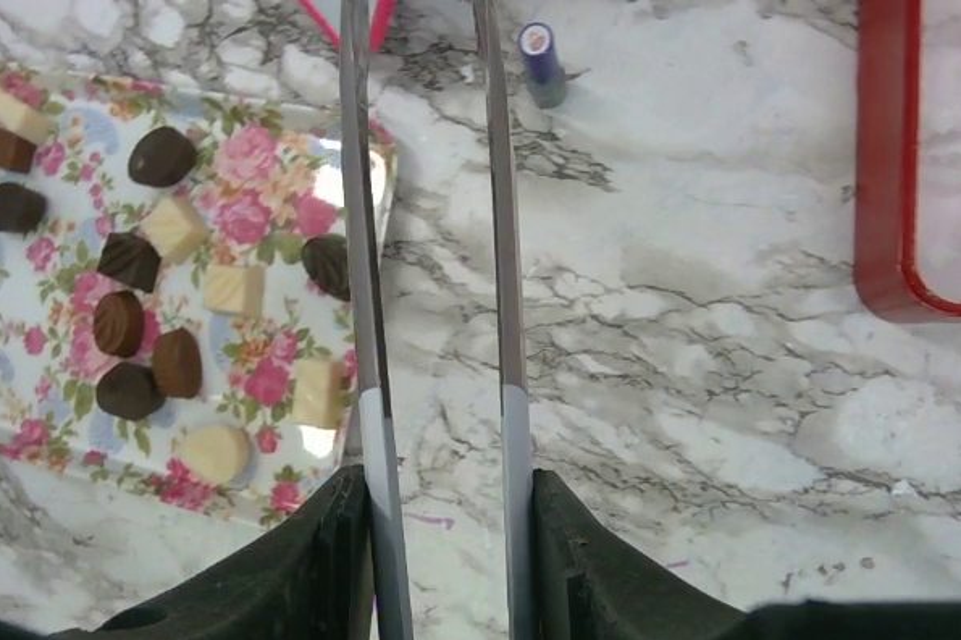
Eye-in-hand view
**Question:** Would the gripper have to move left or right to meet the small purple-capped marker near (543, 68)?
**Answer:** Right.

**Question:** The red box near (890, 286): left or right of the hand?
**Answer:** Right.

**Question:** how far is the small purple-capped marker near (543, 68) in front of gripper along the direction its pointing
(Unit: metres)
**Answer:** 0.212 metres.

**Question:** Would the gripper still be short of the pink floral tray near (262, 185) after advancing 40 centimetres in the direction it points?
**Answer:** No.

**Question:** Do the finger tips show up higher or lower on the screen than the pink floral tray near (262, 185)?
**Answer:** Lower.

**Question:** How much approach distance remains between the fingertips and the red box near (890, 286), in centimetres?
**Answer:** 12.6 centimetres.

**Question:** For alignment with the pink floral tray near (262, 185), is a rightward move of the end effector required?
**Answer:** No.

